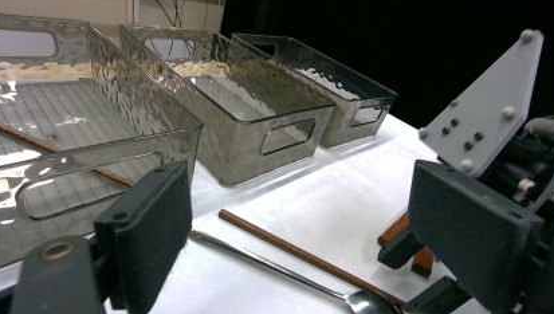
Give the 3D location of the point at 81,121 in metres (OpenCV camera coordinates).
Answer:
(-0.209, -0.038, 0.309)

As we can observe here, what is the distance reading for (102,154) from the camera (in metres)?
0.178

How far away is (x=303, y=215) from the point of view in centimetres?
28.7

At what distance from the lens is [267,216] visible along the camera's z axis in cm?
27.3

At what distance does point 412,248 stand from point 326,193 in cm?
11.1

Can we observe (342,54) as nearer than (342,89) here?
No

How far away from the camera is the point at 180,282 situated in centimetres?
19.9

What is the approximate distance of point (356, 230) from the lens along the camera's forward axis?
29.1 centimetres

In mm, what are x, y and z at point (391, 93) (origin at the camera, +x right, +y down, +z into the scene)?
(181, -101, 461)

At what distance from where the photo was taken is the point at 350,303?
0.216 metres

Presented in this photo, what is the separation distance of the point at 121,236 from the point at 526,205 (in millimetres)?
204

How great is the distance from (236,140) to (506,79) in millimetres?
194

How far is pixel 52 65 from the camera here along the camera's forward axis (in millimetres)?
352

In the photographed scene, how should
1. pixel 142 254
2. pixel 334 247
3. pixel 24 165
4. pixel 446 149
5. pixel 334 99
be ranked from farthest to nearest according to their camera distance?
pixel 334 99 → pixel 334 247 → pixel 446 149 → pixel 24 165 → pixel 142 254

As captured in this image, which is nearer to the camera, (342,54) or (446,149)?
(446,149)

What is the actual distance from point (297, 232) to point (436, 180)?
0.194 meters

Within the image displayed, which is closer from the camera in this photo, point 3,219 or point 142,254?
point 142,254

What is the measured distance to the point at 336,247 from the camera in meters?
0.264

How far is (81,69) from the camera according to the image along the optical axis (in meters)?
0.373

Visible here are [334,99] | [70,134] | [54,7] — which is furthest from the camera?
[54,7]

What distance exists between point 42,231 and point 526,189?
11.24 inches

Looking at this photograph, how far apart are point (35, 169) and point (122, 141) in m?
0.046

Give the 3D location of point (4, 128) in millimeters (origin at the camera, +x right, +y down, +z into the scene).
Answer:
(-249, -26, 265)
